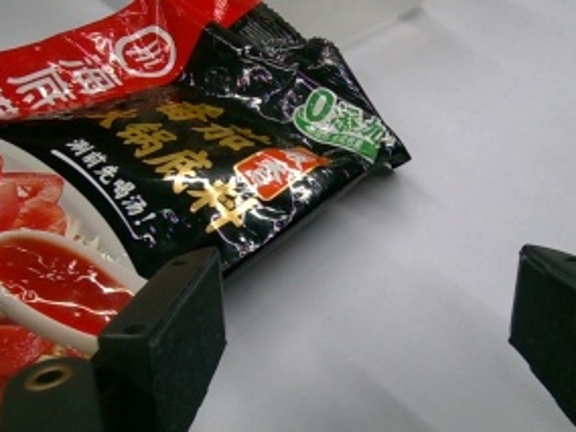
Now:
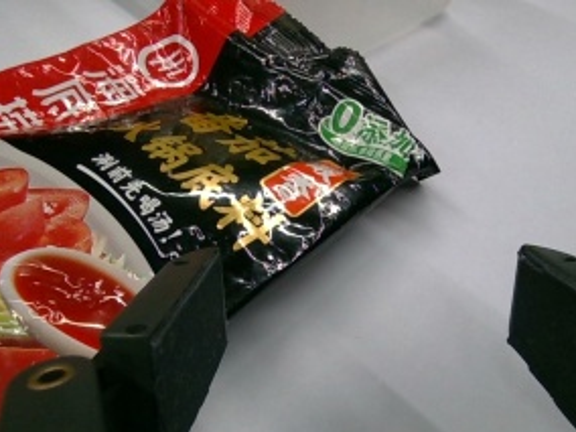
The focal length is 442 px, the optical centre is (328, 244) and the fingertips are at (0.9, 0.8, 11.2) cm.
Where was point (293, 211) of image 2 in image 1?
[265, 195]
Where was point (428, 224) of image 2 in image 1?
[400, 209]
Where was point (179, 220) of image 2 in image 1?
[153, 203]
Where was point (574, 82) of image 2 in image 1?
[548, 75]
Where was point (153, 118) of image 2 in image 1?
[129, 106]
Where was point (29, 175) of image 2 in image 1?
[3, 159]
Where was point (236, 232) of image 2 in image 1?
[209, 215]
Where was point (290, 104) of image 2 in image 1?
[265, 93]
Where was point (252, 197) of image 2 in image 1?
[225, 182]
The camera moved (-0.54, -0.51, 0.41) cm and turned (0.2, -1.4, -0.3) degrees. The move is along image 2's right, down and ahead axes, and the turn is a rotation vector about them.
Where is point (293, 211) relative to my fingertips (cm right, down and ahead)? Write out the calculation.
In image 1: (265, 195)
Lens distortion: small
With the camera's turn undone = (265, 195) rotated by (-0.2, 1.4, 0.3) degrees = (276, 196)
Shift in x = 276 - 293 = -17 px
Pixels from centre = 276 - 328 = -52 px
Depth = (focal length * move right - pixels from centre * move ahead) / shift = (442 * (-0.54) - (-52) * 0.41) / (-17) = (-238.68 - (-21.32)) / (-17) = -217.36 / (-17) = 12.8 cm
Right of the camera = (x - centre x) * depth / focal length = (293 - 328) * 12.8 / 442 = -1.0 cm
Down from the camera = (y - centre y) * depth / focal length = (211 - 244) * 12.8 / 442 = -1.0 cm
From the fingertips = (right, down, depth) - fingertips = (-1.0, -1.0, 12.8) - (0.9, 0.8, 11.2) = (-1.9, -1.8, 1.6) cm
Between the fingers? no
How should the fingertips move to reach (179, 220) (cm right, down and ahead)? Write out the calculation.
In image 1: (153, 203)
Lens distortion: small
With the camera's turn undone = (153, 203) rotated by (-0.2, 1.4, 0.3) degrees = (166, 204)
Shift in y = 204 - 220 = -16 px
Pixels from centre = 204 - 244 = -40 px
Depth = (focal length * move down - pixels from centre * move ahead) / shift = (442 * (-0.51) - (-40) * 0.41) / (-16) = (-225.42 - (-16.4)) / (-16) = -209.02 / (-16) = 13.1 cm
Right of the camera = (x - centre x) * depth / focal length = (179 - 328) * 13.1 / 442 = -4.4 cm
Down from the camera = (y - centre y) * depth / focal length = (220 - 244) * 13.1 / 442 = -0.7 cm
From the fingertips = (right, down, depth) - fingertips = (-4.4, -0.7, 13.1) - (0.9, 0.8, 11.2) = (-5.3, -1.5, 1.9) cm
Between the fingers? no
